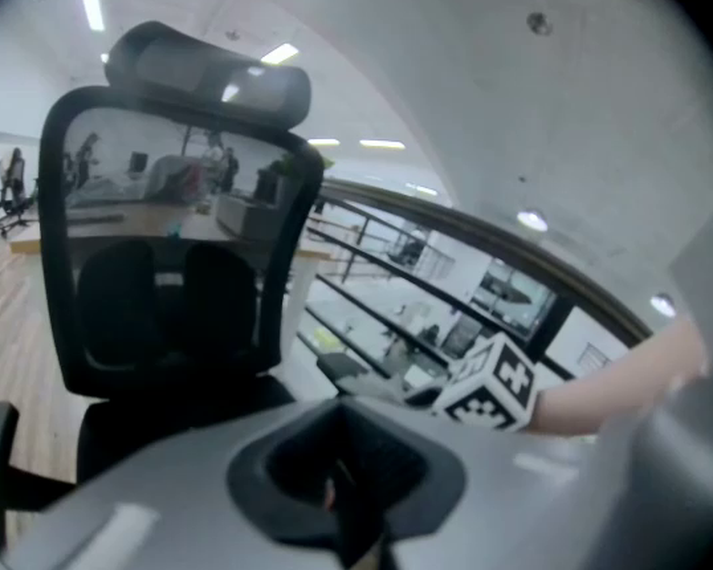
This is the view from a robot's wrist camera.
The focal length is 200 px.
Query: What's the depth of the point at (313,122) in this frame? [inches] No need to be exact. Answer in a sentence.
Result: The point at (313,122) is at a depth of 160 in.
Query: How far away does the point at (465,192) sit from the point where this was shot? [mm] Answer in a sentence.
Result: Along the camera's viewing axis, the point at (465,192) is 3700 mm out.
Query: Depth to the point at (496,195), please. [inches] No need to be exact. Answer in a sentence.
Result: In this image, the depth of the point at (496,195) is roughly 158 in.
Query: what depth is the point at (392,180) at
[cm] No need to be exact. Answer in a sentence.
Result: In this image, the depth of the point at (392,180) is roughly 478 cm.
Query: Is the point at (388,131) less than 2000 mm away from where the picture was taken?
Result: No
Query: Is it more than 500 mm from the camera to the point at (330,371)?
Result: No
